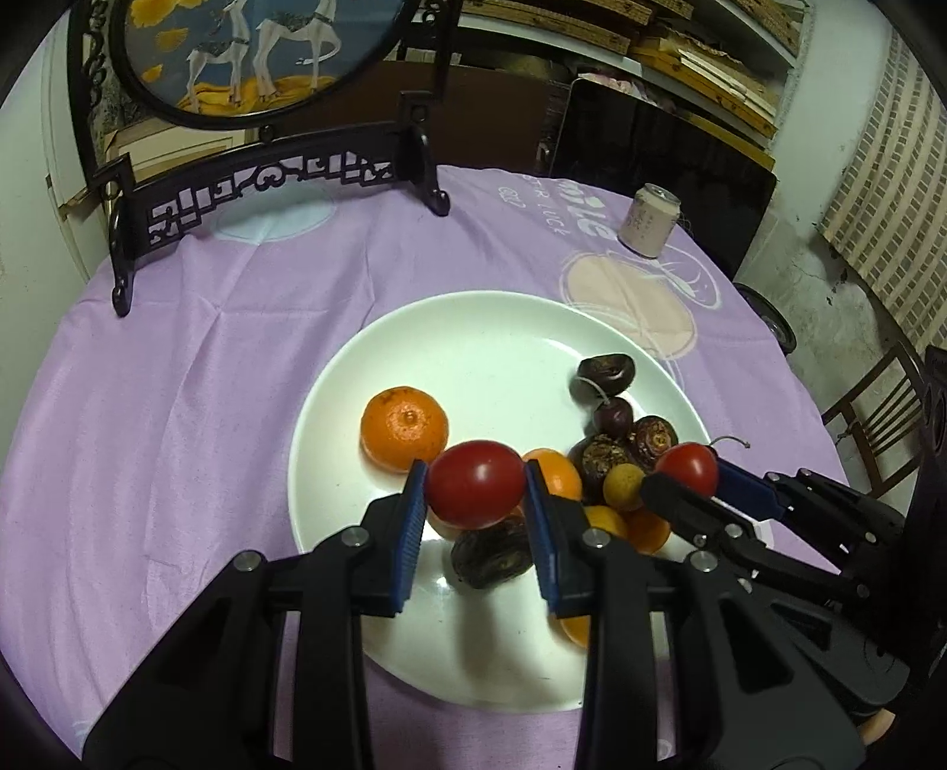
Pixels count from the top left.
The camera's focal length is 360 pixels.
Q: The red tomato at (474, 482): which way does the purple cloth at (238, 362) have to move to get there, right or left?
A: right
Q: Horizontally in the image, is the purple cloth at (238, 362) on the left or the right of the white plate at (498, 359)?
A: left
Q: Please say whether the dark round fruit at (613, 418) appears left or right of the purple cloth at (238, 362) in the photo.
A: right
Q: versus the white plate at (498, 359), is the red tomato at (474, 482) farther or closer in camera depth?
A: closer
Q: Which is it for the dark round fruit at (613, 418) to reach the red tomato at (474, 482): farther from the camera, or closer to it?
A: closer
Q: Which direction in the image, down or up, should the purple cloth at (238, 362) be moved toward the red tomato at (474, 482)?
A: down
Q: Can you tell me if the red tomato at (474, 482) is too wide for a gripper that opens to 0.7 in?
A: yes
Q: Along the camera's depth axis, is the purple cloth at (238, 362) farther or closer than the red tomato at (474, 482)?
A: farther
